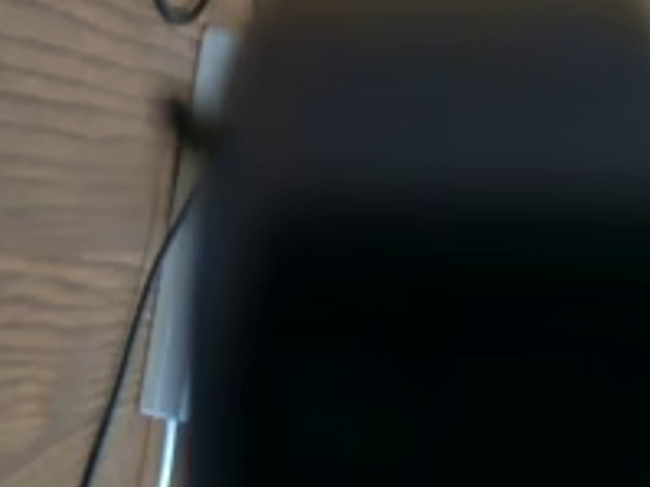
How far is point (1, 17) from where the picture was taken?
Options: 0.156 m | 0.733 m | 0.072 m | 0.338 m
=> 0.338 m
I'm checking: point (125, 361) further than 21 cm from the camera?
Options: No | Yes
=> Yes
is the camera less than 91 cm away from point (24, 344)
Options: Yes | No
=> Yes
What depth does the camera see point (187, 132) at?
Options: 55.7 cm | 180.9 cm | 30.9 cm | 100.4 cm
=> 55.7 cm
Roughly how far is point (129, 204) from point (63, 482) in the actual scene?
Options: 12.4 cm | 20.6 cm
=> 12.4 cm
